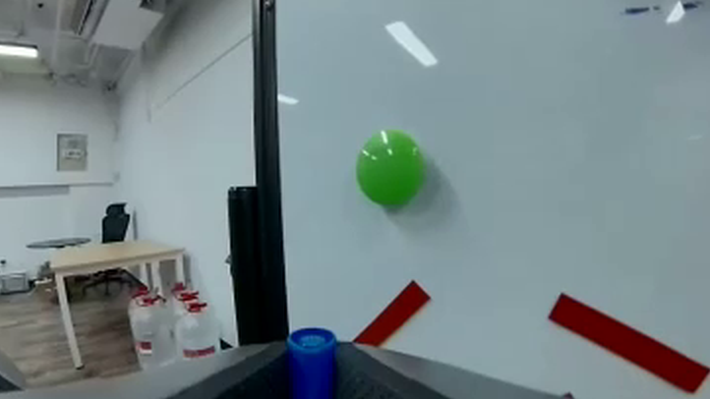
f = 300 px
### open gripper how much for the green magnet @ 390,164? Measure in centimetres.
About 2.6 cm, judging by the image.

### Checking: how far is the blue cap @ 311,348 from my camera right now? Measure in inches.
Approximately 3.9 in.

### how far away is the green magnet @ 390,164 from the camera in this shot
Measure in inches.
That's 4.3 in.

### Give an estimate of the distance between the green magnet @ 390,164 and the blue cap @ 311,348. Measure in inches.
Around 2.9 in, point to point.

